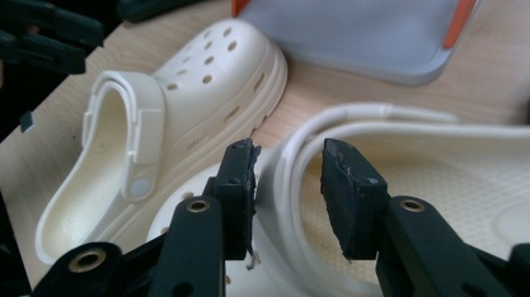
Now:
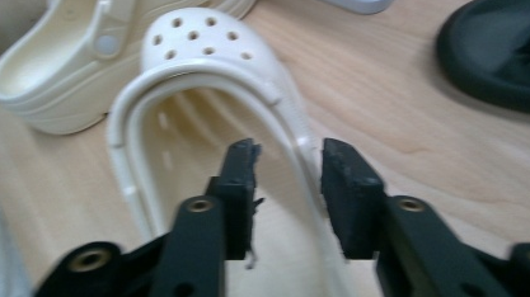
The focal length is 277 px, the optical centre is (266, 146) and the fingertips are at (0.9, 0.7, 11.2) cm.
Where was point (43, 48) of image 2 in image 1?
[82, 188]
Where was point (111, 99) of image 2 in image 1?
[146, 233]
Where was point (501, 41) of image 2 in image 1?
out of view
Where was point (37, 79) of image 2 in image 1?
[81, 233]
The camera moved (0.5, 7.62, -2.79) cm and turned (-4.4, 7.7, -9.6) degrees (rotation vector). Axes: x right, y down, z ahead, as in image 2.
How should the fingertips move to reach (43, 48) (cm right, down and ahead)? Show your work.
In image 1: (82, 188)
Lens distortion: small
Corrected for the turn = (82, 188) rotated by (4.4, -7.7, 9.6) degrees = (21, 132)
Shift in y = 132 − 48 = 84 px
Pixels from centre = 132 − 146 = -14 px
Depth = (focal length × move down − pixels from centre × move ahead) ÷ shift = (277 × 7.62 − (-14) × (-2.79)) ÷ 84 = (2110.74 − 39.06) ÷ 84 = 2071.68 ÷ 84 = 24.7 cm
Right of the camera = (x − centre x) × depth ÷ focal length = (43 − 266) × 24.7 ÷ 277 = -19.9 cm
Down from the camera = (y − centre y) × depth ÷ focal length = (48 − 146) × 24.7 ÷ 277 = -8.7 cm
Offset = (right, down, depth) − fingertips = (-19.9, -8.7, 24.7) − (0.9, 0.7, 11.2) = (-20.8, -9.4, 13.5) cm
Between the fingers? no
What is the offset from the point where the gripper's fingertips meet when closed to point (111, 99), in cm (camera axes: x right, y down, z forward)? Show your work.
In image 1: (146, 233)
Lens distortion: small
Corrected for the turn = (146, 233) rotated by (4.4, -7.7, 9.6) degrees = (90, 190)
Shift in y = 190 − 99 = 91 px
Pixels from centre = 190 − 146 = 44 px
Depth = (focal length × move down − pixels from centre × move ahead) ÷ shift = (277 × 7.62 − 44 × (-2.79)) ÷ 91 = (2110.74 − (-122.76)) ÷ 91 = 2233.5 ÷ 91 = 24.5 cm
Right of the camera = (x − centre x) × depth ÷ focal length = (111 − 266) × 24.5 ÷ 277 = -13.7 cm
Down from the camera = (y − centre y) × depth ÷ focal length = (99 − 146) × 24.5 ÷ 277 = -4.2 cm
Offset = (right, down, depth) − fingertips = (-13.7, -4.2, 24.5) − (0.9, 0.7, 11.2) = (-14.6, -4.9, 13.3) cm
Between the fingers? no
